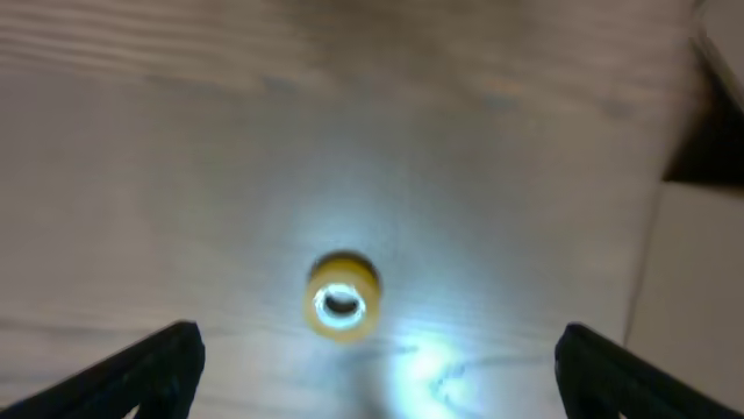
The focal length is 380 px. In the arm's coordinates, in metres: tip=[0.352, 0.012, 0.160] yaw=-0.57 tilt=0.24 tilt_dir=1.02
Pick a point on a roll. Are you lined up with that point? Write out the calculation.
Roll: pixel (343, 298)
Going straight down, the gripper lands at: (375, 207)
Error right in the picture: about -0.021 m
Error up in the picture: about -0.065 m
Picture right, in the arm's axes = (cos(yaw), sin(yaw)) = (cos(-0.57), sin(-0.57)) = (0.842, -0.540)
Picture up, in the arm's axes = (-sin(yaw), cos(yaw)) = (0.540, 0.842)
Move = error right * picture right + error up * picture up = -0.021 * (0.842, -0.540) + (-0.065) * (0.540, 0.842) = (-0.053, -0.043) m
Target = tip + move = (0.352, 0.012) + (-0.053, -0.043) = (0.299, -0.031) m
Distance to move = sqrt((-0.053)^2 + (-0.043)^2) = 0.068 m
Lined up (within 0.02 m)? 0.068 >= 0.02, so no
